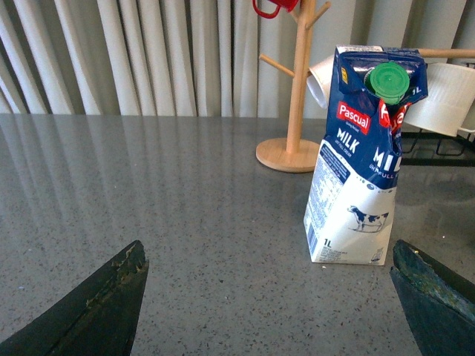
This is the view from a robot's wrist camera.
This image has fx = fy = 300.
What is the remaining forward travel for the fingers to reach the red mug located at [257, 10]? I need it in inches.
Roughly 16.0 inches.
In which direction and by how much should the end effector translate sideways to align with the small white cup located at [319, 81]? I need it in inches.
Right by 4.4 inches.
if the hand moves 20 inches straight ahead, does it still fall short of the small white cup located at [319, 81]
No.
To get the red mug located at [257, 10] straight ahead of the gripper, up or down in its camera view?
Up.
